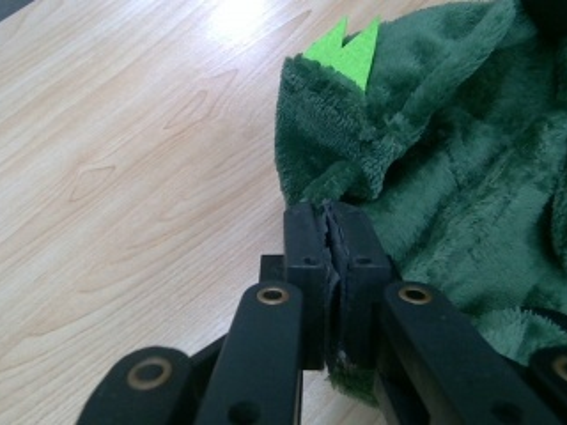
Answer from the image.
- Based on this photo, what's the distance between the spike at x=344, y=54 and the surface at x=473, y=163? Measure in cm. Digits only.
= 6.1
- The surface at x=130, y=167 is how far from the surface at x=137, y=309? Measure in cm. Digits only.
= 8.5
- Depth estimate for the spike at x=344, y=54, please. Measure in cm. Digits only.
= 11.5
